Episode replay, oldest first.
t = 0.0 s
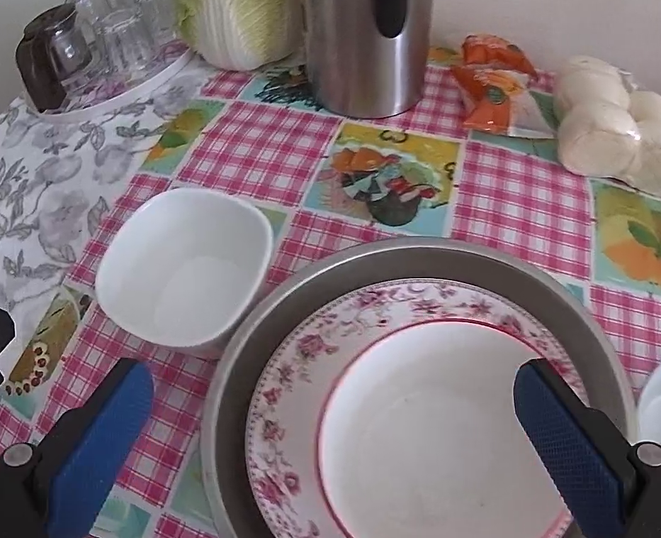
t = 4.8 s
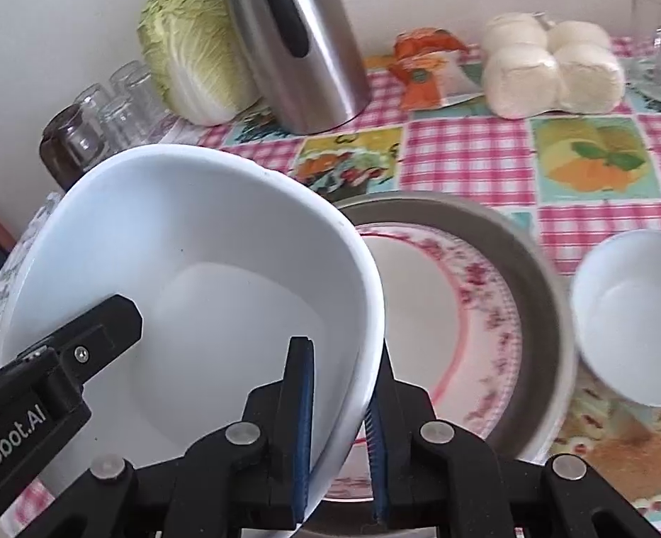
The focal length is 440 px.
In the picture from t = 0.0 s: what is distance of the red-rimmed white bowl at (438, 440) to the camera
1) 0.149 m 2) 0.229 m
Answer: 2
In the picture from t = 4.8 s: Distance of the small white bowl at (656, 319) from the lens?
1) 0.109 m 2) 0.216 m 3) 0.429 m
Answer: 2
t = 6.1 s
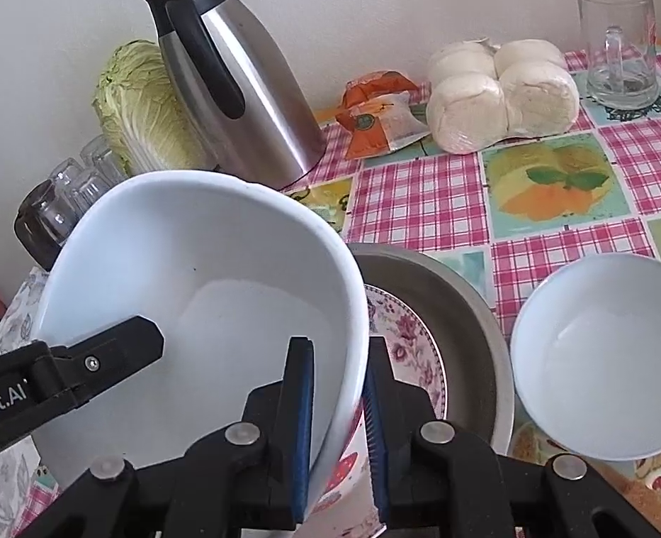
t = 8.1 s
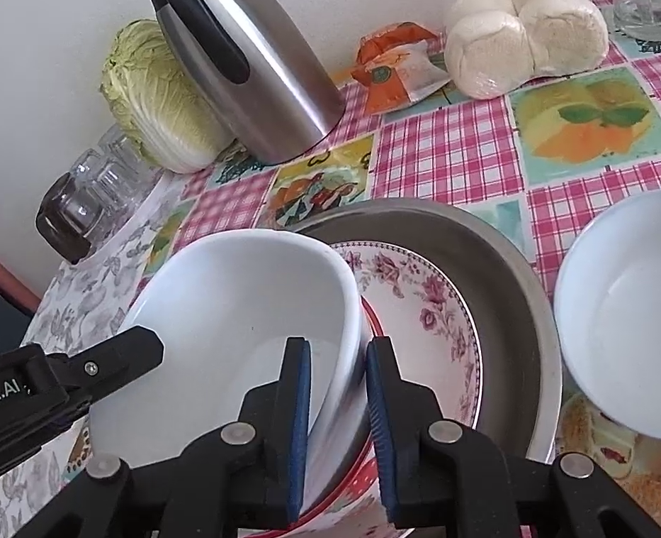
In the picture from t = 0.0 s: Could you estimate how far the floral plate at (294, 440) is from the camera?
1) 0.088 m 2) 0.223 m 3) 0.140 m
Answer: 2
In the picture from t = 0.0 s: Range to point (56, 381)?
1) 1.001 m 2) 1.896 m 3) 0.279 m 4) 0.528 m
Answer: 3
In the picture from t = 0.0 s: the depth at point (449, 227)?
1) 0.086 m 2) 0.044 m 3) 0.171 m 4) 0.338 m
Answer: 4
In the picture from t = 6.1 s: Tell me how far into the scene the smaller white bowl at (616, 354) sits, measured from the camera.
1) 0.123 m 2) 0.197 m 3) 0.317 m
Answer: 2
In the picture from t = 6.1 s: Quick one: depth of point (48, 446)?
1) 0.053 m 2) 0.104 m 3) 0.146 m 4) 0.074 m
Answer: 2
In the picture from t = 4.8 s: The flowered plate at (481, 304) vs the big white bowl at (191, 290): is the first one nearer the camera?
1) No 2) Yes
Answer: 1
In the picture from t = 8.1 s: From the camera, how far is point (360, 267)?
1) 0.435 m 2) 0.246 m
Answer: 2
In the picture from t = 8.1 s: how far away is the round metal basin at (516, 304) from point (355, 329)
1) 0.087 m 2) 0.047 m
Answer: 1
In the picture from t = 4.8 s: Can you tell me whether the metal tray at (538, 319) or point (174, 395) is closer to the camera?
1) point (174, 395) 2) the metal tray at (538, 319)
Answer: 1
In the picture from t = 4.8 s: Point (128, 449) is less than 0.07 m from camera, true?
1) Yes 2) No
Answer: 2
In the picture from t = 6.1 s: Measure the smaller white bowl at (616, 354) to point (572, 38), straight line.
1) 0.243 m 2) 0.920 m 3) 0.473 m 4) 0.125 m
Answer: 3
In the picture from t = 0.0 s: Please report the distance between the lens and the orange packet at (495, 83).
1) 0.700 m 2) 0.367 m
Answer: 2
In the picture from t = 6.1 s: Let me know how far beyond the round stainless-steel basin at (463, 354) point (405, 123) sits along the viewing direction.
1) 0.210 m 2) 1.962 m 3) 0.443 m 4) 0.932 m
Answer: 1
